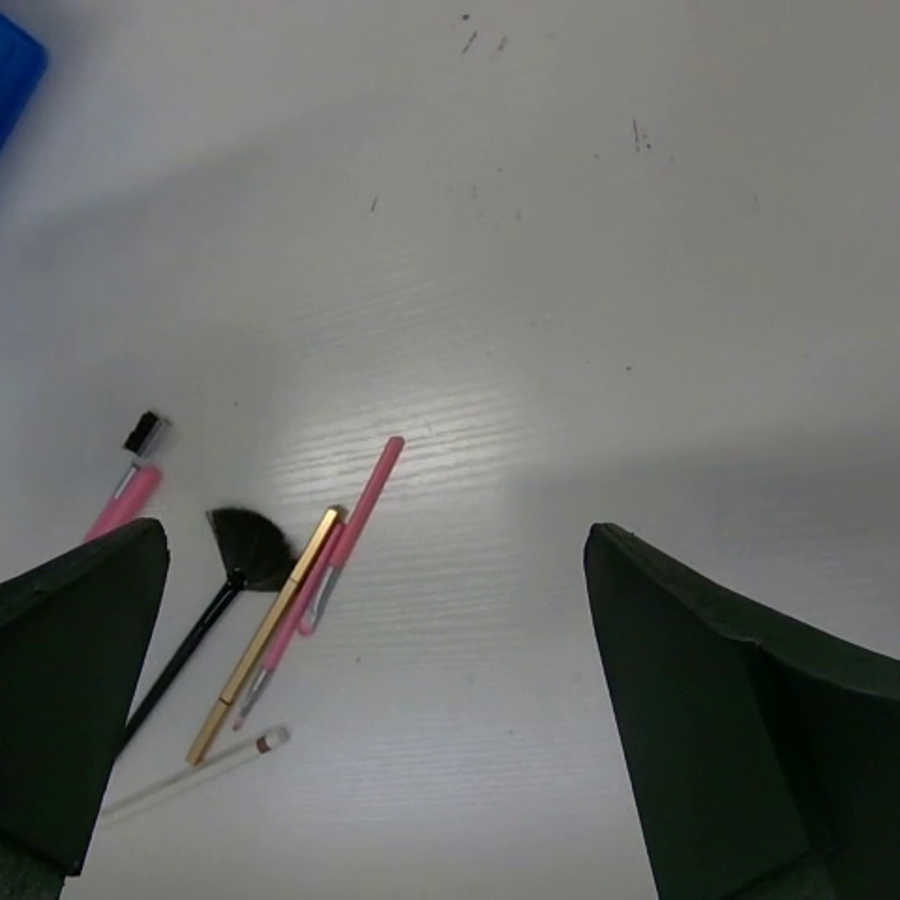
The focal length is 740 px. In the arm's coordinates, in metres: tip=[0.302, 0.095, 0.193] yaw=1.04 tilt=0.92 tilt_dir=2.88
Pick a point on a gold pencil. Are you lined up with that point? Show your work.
Gold pencil: at (332, 514)
Spot straight below the gripper: (529, 491)
Offset right in the image ≈ -0.089 m
Offset up in the image ≈ -0.012 m
Image right, in the arm's axes = (cos(yaw), sin(yaw)) = (cos(1.04), sin(1.04)) = (0.506, 0.862)
Image up, in the arm's axes = (-sin(yaw), cos(yaw)) = (-0.862, 0.506)
Move = offset right × image right + offset up × image up = -0.089 × (0.506, 0.862) + (-0.012) × (-0.862, 0.506) = (-0.035, -0.083) m
Target = tip + move = (0.302, 0.095) + (-0.035, -0.083) = (0.267, 0.012) m
Length of the move = √((-0.035)² + (-0.083)²) = 0.090 m
Lined up (within 0.02 m)? 0.090 ≥ 0.02, so no
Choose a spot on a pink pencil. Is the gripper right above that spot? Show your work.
Pink pencil: at (285, 629)
Spot straight below the gripper: (529, 491)
Offset right in the image ≈ -0.115 m
Offset up in the image ≈ -0.067 m
Image right, in the arm's axes = (cos(yaw), sin(yaw)) = (cos(1.04), sin(1.04)) = (0.506, 0.862)
Image up, in the arm's axes = (-sin(yaw), cos(yaw)) = (-0.862, 0.506)
Move = offset right × image right + offset up × image up = -0.115 × (0.506, 0.862) + (-0.067) × (-0.862, 0.506) = (0.000, -0.133) m
Target = tip + move = (0.302, 0.095) + (0.000, -0.133) = (0.302, -0.038) m
Length of the move = √(0.000² + (-0.133)²) = 0.133 m
Lined up (within 0.02 m)? 0.133 ≥ 0.02, so no
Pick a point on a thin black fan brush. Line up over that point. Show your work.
Thin black fan brush: at (257, 552)
Spot straight below the gripper: (529, 491)
Offset right in the image ≈ -0.129 m
Offset up in the image ≈ -0.032 m
Image right, in the arm's axes = (cos(yaw), sin(yaw)) = (cos(1.04), sin(1.04)) = (0.506, 0.862)
Image up, in the arm's axes = (-sin(yaw), cos(yaw)) = (-0.862, 0.506)
Move = offset right × image right + offset up × image up = -0.129 × (0.506, 0.862) + (-0.032) × (-0.862, 0.506) = (-0.038, -0.127) m
Target = tip + move = (0.302, 0.095) + (-0.038, -0.127) = (0.264, -0.032) m
Length of the move = √((-0.038)² + (-0.127)²) = 0.133 m
Already lined up (within 0.02 m)? 0.133 ≥ 0.02, so no
